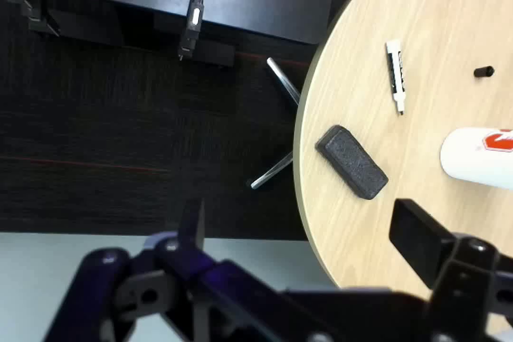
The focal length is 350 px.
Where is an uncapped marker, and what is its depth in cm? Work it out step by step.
Position in the image: (395, 76)
Opposite edges: (392, 40), (399, 114)
Size in pixels = √((399 − 392)² + (114 − 40)²) = 74 px
Physical size ≈ 11.6 cm
Depth = focal length × physical size ÷ size in pixels = 350 × 11.6 ÷ 74 = 54.9 cm
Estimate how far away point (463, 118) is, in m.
0.61
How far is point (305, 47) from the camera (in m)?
1.23
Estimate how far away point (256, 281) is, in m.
0.09
